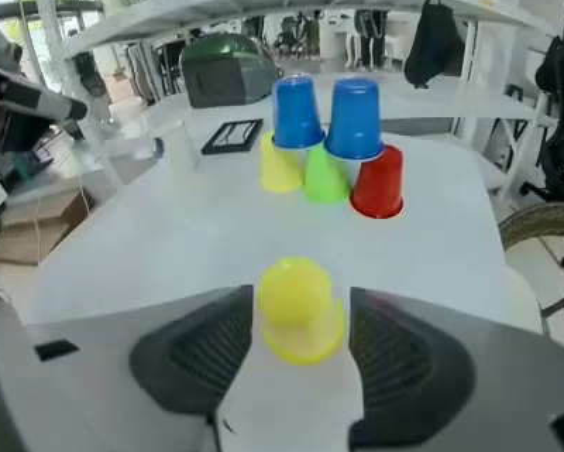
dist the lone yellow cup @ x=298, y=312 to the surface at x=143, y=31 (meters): 1.25
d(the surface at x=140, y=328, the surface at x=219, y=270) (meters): 0.19
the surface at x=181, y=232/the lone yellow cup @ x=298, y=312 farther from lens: surface at x=181, y=232
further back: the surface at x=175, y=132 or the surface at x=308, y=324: surface at x=175, y=132
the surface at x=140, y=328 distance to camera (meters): 0.06
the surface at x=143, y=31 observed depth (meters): 0.65
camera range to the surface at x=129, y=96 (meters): 3.83
